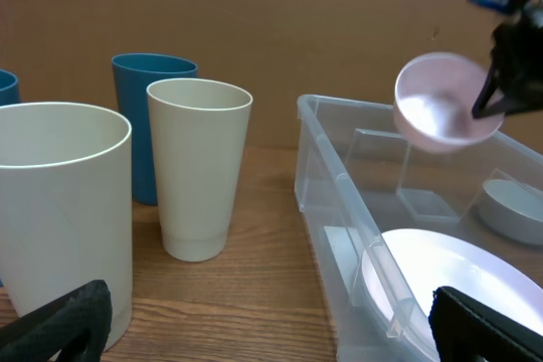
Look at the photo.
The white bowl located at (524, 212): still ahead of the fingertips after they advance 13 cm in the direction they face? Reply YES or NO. YES.
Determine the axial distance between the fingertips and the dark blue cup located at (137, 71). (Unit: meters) About 0.256 m.
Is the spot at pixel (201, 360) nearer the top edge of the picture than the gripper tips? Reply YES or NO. NO.
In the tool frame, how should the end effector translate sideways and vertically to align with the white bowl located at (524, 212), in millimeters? Right by 302 mm, then down by 132 mm.
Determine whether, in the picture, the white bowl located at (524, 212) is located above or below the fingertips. Above.
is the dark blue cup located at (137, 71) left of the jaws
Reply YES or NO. YES.
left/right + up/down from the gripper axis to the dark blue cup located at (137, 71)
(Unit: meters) Left by 0.131 m, then up by 0.030 m.
